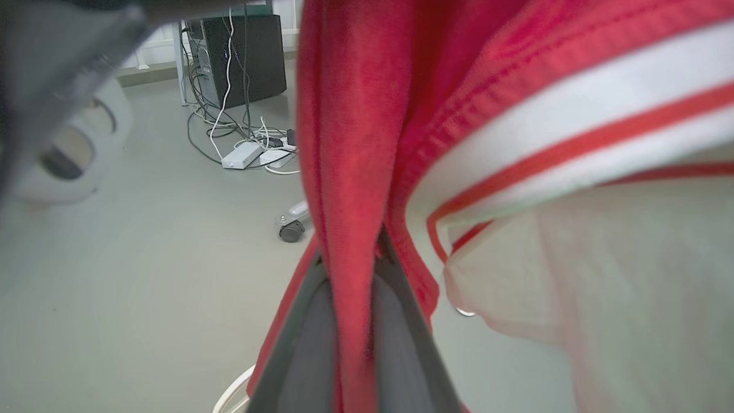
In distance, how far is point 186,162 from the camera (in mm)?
1171

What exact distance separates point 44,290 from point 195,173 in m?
0.57

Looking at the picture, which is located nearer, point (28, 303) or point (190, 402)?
point (190, 402)

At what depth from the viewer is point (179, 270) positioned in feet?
2.37

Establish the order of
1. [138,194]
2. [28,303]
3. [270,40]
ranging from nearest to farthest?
[28,303]
[138,194]
[270,40]

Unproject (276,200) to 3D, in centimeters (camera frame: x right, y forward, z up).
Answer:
(-29.9, 99.5, 2.0)

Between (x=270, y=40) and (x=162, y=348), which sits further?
(x=270, y=40)

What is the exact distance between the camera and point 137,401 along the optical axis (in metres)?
0.48

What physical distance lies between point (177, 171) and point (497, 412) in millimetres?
1207

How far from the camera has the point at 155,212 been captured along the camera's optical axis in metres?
0.90

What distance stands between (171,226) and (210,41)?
1.07 metres

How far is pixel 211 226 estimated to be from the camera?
0.86 meters

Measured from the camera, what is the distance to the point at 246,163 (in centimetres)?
116.8

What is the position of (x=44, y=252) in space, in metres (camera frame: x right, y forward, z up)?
(-0.842, 0.734, -0.122)

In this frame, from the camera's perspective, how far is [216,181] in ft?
3.50

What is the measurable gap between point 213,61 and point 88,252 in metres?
1.17

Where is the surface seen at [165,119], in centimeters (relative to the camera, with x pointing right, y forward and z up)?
(-106.0, 154.6, 46.1)

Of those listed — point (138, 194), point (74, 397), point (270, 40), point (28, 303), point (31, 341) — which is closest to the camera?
point (74, 397)

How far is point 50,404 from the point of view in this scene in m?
0.46

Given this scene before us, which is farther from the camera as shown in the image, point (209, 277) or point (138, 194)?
point (138, 194)

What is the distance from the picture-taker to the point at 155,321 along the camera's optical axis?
60.5 cm

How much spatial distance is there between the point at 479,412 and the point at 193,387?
0.49 meters

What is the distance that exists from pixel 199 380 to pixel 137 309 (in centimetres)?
24.2
